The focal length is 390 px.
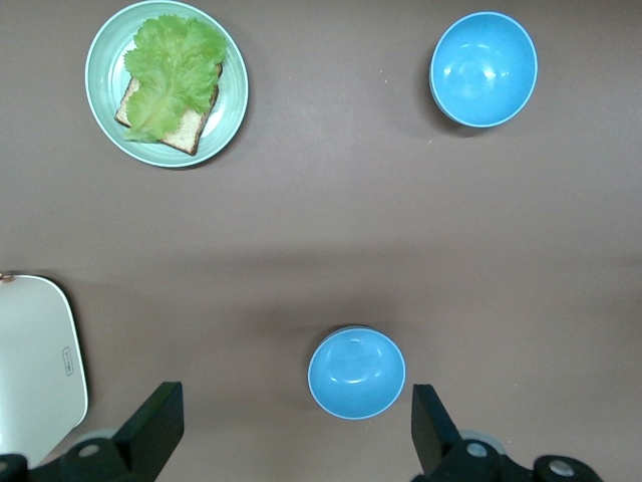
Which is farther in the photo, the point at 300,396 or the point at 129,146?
the point at 300,396

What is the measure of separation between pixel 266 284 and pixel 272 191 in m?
0.132

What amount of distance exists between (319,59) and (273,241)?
0.248 meters

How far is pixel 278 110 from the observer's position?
512 millimetres

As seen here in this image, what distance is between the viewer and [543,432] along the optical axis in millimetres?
622

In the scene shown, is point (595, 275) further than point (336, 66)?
Yes

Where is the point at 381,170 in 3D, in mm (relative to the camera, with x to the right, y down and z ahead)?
(79, -103, 533)

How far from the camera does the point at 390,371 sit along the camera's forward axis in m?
0.557

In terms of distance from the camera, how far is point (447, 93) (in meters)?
0.516

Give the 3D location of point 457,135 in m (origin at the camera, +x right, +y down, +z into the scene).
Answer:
(0.183, -0.151, 0.529)

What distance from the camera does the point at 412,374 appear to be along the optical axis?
591 mm

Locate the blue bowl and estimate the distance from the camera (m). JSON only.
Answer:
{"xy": [356, 373], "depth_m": 0.576}

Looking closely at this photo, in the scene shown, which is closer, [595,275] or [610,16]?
[610,16]

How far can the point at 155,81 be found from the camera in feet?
1.544

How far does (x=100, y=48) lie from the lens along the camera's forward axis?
1.559 ft

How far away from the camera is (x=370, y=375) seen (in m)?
0.574

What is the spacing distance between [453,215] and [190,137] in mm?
373

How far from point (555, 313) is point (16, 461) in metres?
0.650
